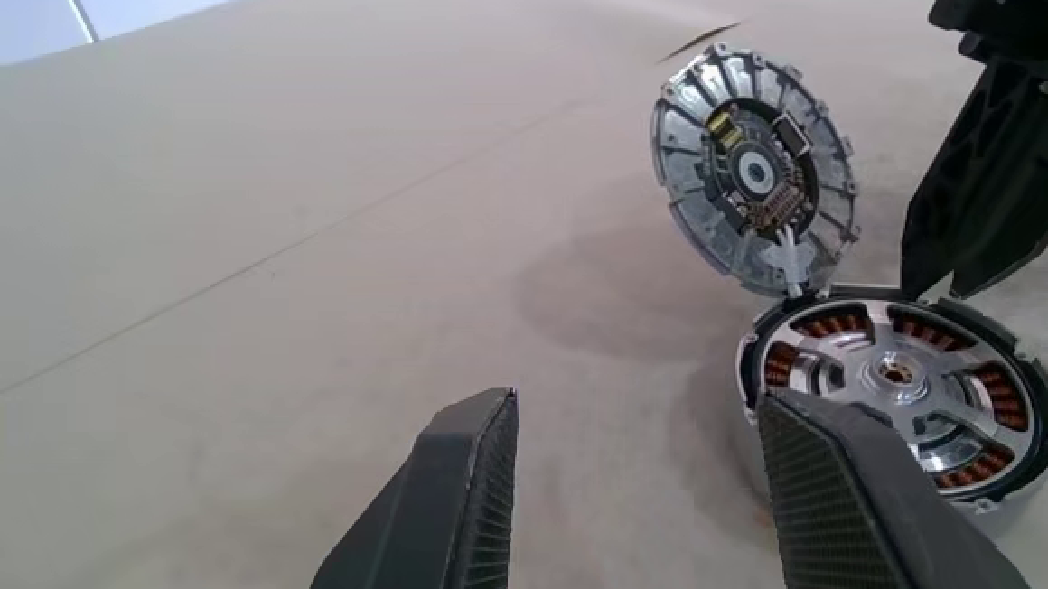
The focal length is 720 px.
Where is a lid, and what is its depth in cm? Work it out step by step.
Location: (752, 168)
Edge pixels: (680, 74), (834, 272)
Size in the image = sqrt((834 - 680)**2 + (272 - 74)**2) = 251 px
True size ~ 8.1 cm
Distance = focal length * true size / size in the image = 720 * 8.1 / 251 = 23.2 cm
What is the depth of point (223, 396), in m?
0.245
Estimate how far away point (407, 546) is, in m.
0.067
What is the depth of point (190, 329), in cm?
27.2
